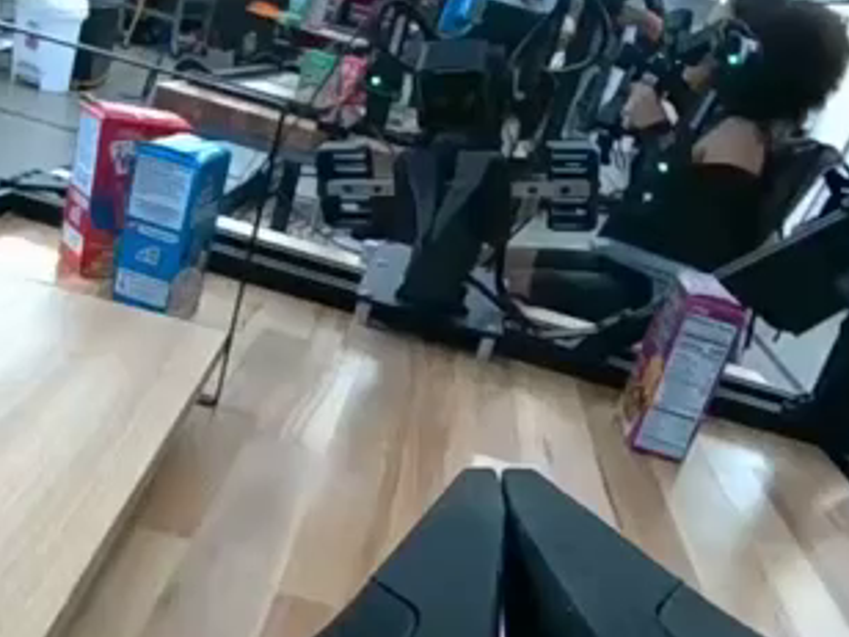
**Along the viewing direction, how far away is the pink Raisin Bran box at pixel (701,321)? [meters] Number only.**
0.615

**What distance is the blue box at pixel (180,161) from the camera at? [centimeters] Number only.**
58.1

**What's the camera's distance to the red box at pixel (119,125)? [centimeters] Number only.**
62.8

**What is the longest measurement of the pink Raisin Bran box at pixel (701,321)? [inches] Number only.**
5.2

